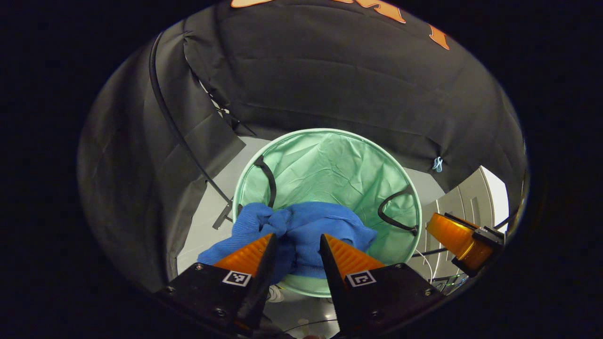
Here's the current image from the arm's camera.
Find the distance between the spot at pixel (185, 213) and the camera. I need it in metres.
0.608 m or so.
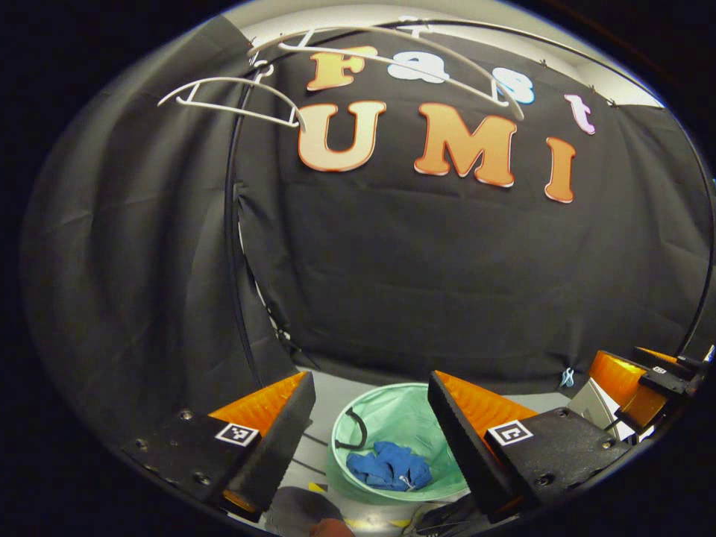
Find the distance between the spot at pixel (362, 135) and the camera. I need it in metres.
0.715 m or so.
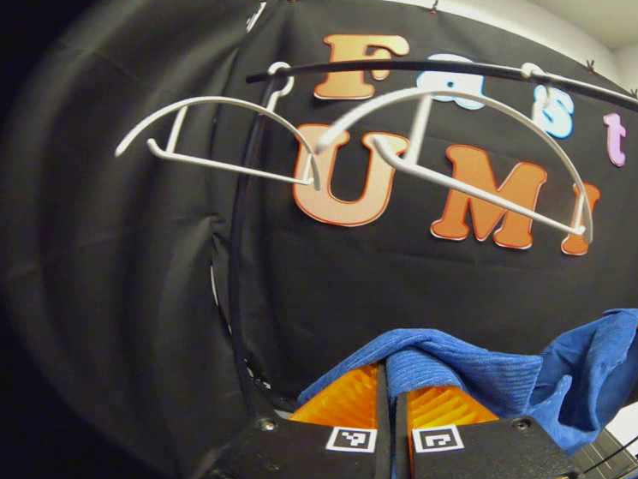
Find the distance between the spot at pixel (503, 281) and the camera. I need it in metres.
0.766 m or so.
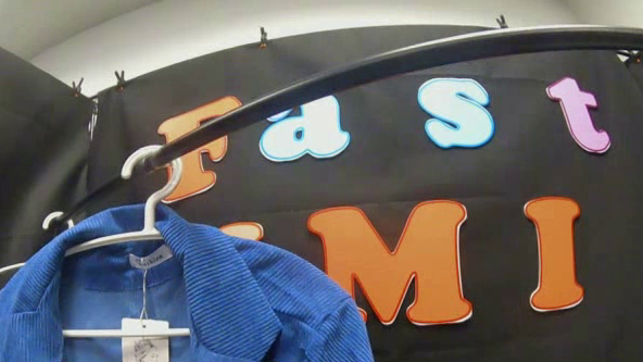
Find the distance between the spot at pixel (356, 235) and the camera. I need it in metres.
0.830 m or so.
